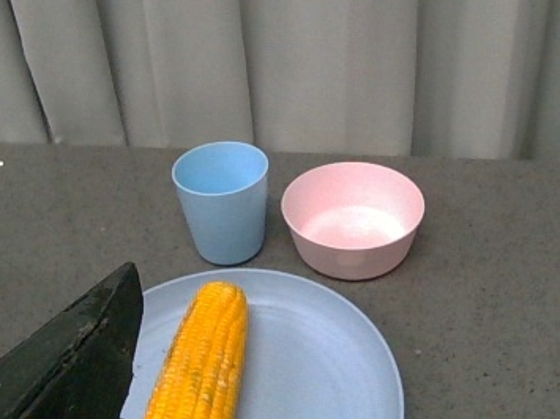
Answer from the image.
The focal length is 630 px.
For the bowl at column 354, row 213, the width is 11.3 centimetres.
